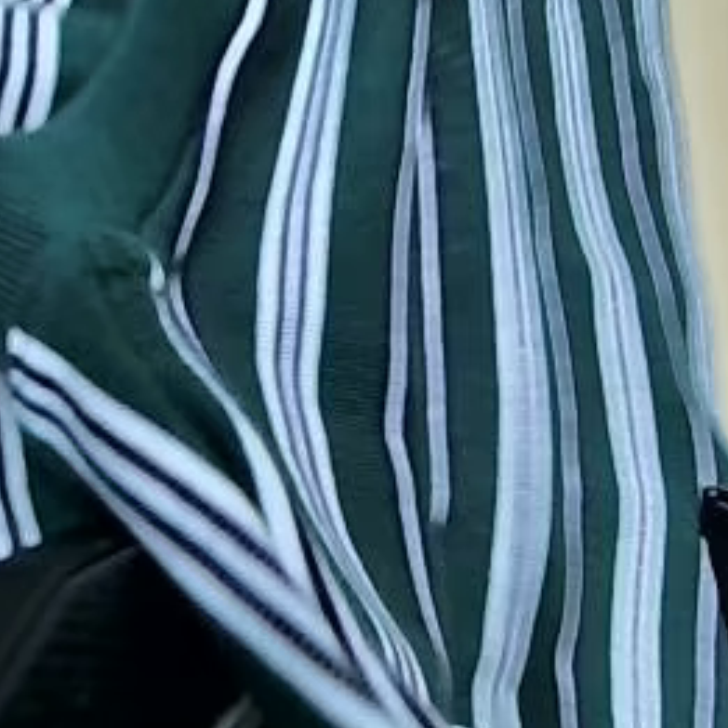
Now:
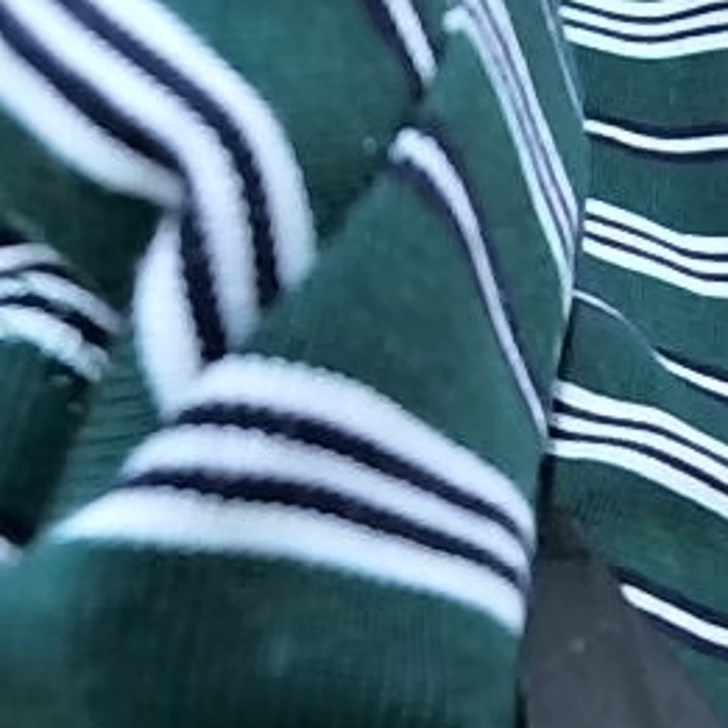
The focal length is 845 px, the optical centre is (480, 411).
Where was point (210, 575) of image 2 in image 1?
moved
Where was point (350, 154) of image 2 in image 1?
moved
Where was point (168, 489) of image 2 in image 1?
out of view
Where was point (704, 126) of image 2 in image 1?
out of view
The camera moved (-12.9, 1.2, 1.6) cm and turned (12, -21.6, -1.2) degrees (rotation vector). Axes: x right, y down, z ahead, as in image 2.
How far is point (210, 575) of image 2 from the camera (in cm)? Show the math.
Same point in image 1: it moved, so can't triangulate
Depth ≈ 5.6 cm
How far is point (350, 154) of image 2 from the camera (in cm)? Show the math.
Same point in image 1: it moved, so can't triangulate
Depth ≈ 6.6 cm
